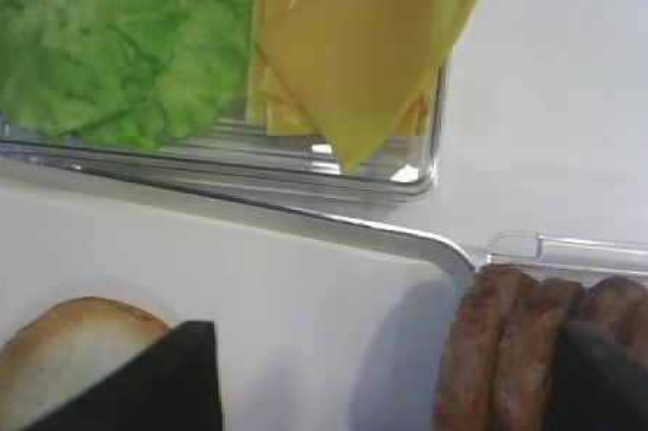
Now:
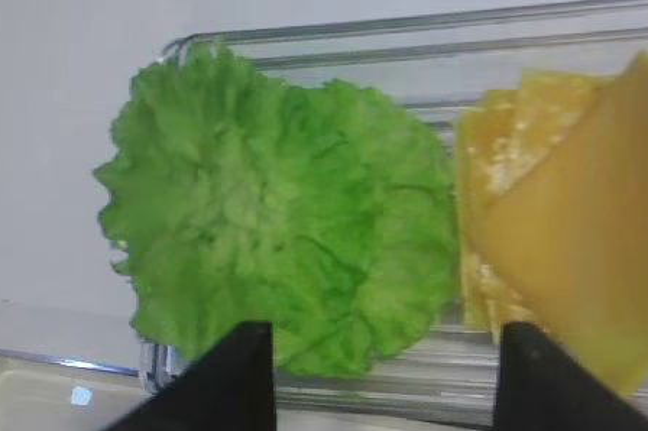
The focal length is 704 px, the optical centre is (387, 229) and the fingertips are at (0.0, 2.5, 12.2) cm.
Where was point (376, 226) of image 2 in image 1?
[179, 27]
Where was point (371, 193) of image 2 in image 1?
out of view
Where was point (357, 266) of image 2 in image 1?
[158, 58]
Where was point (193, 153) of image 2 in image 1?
out of view
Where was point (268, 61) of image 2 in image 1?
out of view
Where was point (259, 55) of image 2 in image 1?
out of view
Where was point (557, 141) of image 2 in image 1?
out of view
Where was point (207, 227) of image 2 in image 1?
out of view
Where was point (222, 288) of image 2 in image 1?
[25, 51]
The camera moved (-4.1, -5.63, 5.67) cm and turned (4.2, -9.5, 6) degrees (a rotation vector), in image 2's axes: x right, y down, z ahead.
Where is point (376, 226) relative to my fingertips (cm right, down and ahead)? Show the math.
In image 1: (179, 27)
Lens distortion: small
Without the rotation = (179, 27) rotated by (-4.2, 9.5, -6) degrees = (287, 104)
Parallax in y = 104 - 226 = -122 px
Pixels from centre = 104 - 229 = -125 px
Depth = (focal length * move down - pixels from centre * move ahead) / parallax = (704 * (-5.63) - (-125) * 5.67) / (-122) = (-3963.52 - (-708.75)) / (-122) = -3254.77 / (-122) = 26.7 cm
Right of the camera = (x - centre x) * depth / focal length = (376 - 387) * 26.7 / 704 = -0.4 cm
Down from the camera = (y - centre y) * depth / focal length = (226 - 229) * 26.7 / 704 = -0.1 cm
From the fingertips = (right, down, depth) - fingertips = (-0.4, -0.1, 26.7) - (0.0, 2.5, 12.2) = (-0.4, -2.6, 14.5) cm
Would the fingertips close on that exact spot? no
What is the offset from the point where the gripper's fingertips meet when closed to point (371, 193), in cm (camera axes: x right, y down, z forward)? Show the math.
In image 1: out of view, so can't triangulate
Depth ≈ 27.2 cm
Right of the camera = (x - centre x) * depth / focal length = (371 - 387) * 27.2 / 704 = -0.6 cm
Down from the camera = (y - centre y) * depth / focal length = (193 - 229) * 27.2 / 704 = -1.4 cm
From the fingertips = (right, down, depth) - fingertips = (-0.6, -1.4, 27.2) - (0.0, 2.5, 12.2) = (-0.6, -3.9, 15.0) cm
Would the fingertips close on that exact spot? no
